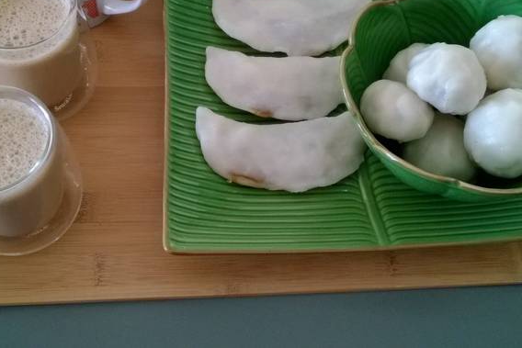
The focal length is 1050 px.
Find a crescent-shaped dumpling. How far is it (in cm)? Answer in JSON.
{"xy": [281, 150], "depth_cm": 73.5}
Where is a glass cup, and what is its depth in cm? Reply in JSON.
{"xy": [40, 53], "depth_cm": 71.6}
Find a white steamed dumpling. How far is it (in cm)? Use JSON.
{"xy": [511, 134], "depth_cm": 67.3}
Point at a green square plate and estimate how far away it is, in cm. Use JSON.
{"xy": [363, 191], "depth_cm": 73.0}
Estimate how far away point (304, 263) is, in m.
0.701
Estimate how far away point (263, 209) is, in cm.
71.2
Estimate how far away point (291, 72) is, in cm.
77.1
